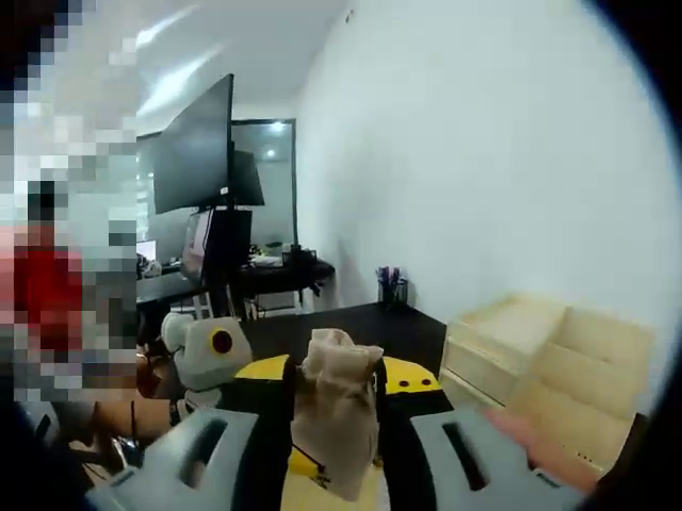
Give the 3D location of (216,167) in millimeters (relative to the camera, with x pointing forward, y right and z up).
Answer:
(499, -319, 227)

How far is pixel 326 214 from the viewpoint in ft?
4.891

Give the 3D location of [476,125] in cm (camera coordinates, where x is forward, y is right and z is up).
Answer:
(37.7, 31.4, 29.3)

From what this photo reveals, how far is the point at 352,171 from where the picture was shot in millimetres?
1043

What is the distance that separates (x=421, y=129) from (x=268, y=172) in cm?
219.6

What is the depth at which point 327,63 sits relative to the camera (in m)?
1.175

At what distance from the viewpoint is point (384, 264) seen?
0.859 metres

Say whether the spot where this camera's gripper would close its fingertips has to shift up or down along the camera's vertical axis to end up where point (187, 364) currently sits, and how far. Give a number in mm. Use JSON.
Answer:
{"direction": "down", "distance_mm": 38}

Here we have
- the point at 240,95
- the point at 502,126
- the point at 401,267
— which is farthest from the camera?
the point at 240,95

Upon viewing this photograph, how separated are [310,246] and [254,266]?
725mm

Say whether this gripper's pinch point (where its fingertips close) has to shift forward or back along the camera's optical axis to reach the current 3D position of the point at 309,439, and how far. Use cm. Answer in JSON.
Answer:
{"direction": "back", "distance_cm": 3.1}

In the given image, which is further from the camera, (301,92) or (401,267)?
(301,92)

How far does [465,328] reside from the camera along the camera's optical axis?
9.84 inches

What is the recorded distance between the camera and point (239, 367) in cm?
17.9

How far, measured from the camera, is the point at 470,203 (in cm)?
44.7

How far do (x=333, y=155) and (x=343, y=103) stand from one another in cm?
33.4

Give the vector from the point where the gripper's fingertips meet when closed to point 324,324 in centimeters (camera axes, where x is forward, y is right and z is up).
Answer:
(48.4, -5.0, -14.1)

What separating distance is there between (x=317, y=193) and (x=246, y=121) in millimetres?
1557

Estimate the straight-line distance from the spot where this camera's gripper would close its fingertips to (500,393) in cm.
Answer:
22.5

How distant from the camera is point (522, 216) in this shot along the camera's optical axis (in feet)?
1.055

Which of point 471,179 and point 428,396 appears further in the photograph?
point 471,179

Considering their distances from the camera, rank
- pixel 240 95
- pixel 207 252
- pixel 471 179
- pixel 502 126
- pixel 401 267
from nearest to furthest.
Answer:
pixel 502 126, pixel 471 179, pixel 207 252, pixel 401 267, pixel 240 95

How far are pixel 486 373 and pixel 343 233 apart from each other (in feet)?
3.500

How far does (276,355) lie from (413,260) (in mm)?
486

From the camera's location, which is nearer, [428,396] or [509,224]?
[428,396]

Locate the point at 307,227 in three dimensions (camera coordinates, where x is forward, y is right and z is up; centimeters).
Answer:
(205.3, -28.5, 24.7)

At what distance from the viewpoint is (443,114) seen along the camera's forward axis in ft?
1.510
